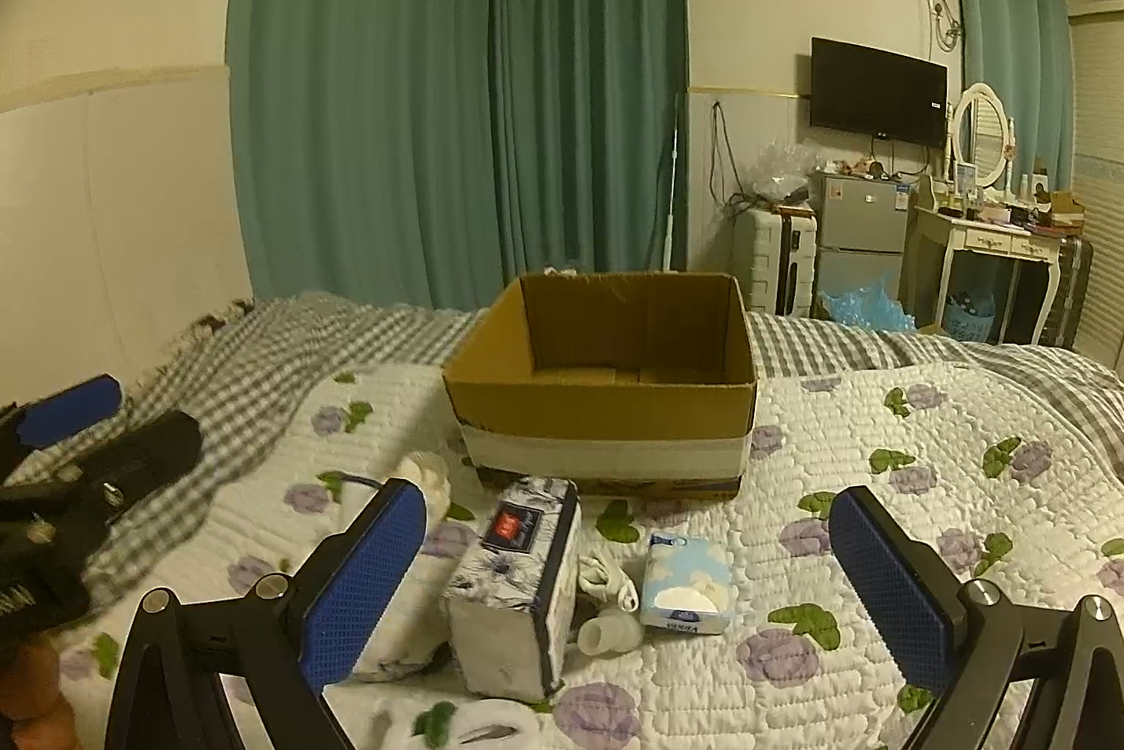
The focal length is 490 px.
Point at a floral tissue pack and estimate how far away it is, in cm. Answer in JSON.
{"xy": [509, 595], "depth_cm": 20.6}
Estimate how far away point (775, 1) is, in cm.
181.3
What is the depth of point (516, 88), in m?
2.10
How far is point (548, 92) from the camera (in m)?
2.11
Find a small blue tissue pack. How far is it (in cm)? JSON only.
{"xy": [689, 595], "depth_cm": 28.0}
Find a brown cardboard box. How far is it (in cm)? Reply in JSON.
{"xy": [627, 368], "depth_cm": 53.5}
